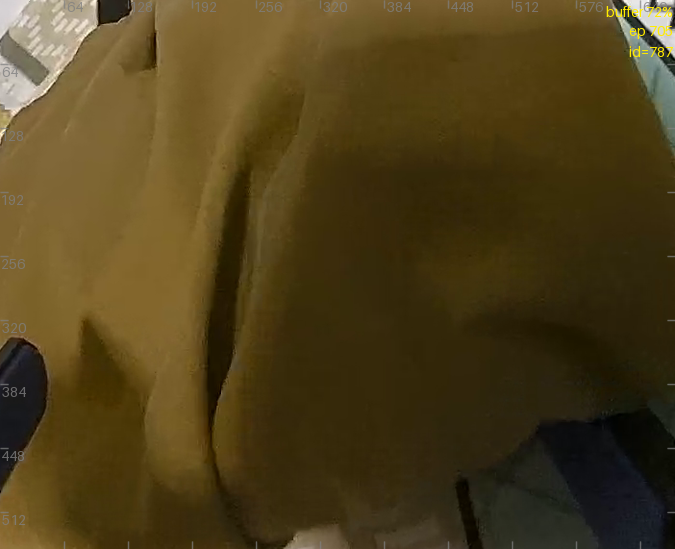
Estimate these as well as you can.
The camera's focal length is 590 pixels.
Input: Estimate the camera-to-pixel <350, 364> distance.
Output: About 87 mm
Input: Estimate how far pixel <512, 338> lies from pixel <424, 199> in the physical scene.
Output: About 24 mm
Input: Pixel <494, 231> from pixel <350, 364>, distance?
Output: About 28 mm
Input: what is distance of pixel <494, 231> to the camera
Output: About 80 mm
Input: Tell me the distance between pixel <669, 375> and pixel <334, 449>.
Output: About 54 mm
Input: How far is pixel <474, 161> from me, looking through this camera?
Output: About 78 mm
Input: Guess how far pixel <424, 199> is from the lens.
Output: About 80 mm
